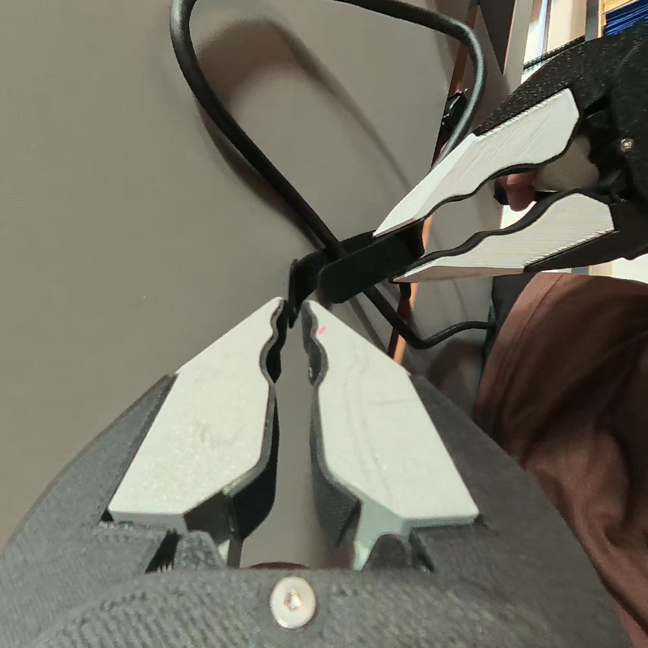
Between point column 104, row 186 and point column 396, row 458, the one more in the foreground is point column 396, row 458.
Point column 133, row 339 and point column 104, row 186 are 0.054 m apart.
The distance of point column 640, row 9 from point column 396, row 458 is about 2.877 m.
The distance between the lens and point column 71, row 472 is 0.066 m.
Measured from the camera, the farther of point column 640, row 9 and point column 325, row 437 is point column 640, row 9.
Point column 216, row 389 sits 0.088 m from the camera.
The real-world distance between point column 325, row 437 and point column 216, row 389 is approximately 0.029 m.
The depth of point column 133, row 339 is 0.132 m.
